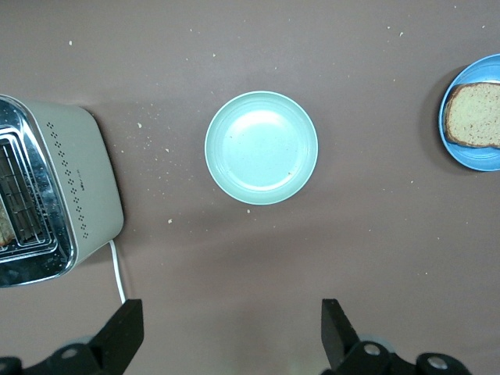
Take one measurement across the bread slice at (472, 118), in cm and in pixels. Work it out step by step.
Actual size ≈ 10.6 cm
Edges: (472, 83), (472, 146)
Size in the image = 146 - 83 = 63 px
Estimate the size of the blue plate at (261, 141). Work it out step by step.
Actual size ≈ 19.9 cm
Edges: (261, 91), (261, 204)
Size in the image = 204 - 91 = 113 px
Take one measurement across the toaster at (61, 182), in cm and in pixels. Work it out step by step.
Actual size ≈ 25.0 cm
Edges: (61, 105), (61, 275)
Size in the image = 275 - 105 = 170 px
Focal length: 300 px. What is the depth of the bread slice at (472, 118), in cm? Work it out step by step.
Depth = focal length · actual size / size in the image = 300 · 10.6 / 63 = 50.5 cm
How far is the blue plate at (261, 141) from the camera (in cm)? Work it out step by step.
Depth = focal length · actual size / size in the image = 300 · 19.9 / 113 = 52.8 cm
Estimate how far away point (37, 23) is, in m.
0.513
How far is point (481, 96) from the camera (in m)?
0.511
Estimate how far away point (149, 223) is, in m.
0.581
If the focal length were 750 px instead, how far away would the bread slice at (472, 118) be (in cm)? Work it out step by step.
Depth = focal length · actual size / size in the image = 750 · 10.6 / 63 = 126.2 cm
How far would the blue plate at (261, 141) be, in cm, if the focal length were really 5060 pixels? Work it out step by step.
Depth = focal length · actual size / size in the image = 5060 · 19.9 / 113 = 891.1 cm
